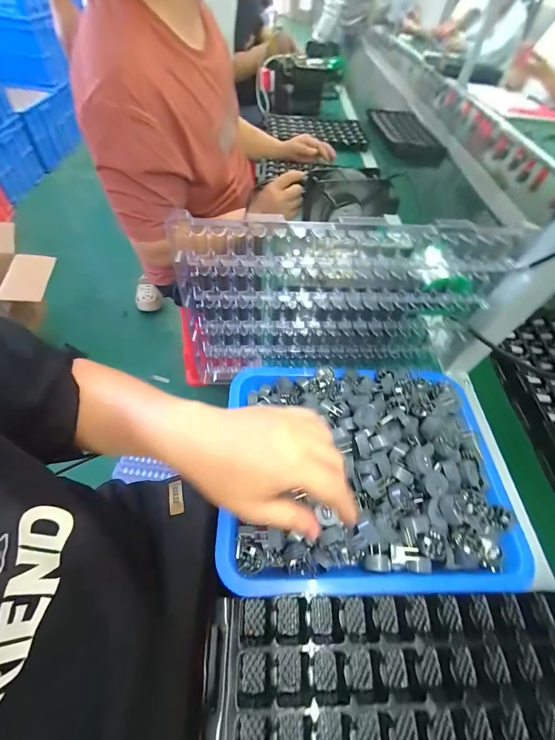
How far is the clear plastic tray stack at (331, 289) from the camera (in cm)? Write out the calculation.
Edge pixels: (170, 224), (537, 233)
Real size ≈ 46.3 cm
Size in pixels = √((537 − 170)² + (233 − 224)²) = 367 px
Focal length ≈ 300 px
Depth = focal length × real size / size in pixels = 300 × 46.3 / 367 = 37.8 cm
